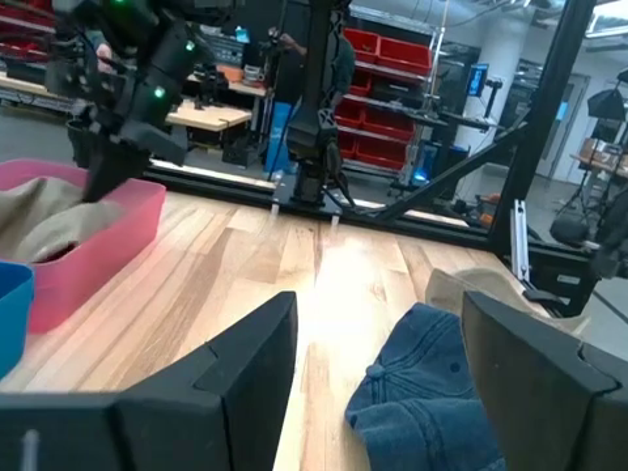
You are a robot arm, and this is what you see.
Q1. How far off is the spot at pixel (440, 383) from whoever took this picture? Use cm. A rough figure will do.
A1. 36 cm

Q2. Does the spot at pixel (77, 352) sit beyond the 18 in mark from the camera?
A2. no

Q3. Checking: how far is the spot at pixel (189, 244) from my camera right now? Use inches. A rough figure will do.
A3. 23 in

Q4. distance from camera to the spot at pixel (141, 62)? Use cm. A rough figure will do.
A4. 44 cm

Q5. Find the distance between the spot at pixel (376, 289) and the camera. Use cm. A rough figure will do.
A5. 56 cm

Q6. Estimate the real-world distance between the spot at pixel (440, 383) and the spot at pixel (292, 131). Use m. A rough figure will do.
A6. 0.49 m

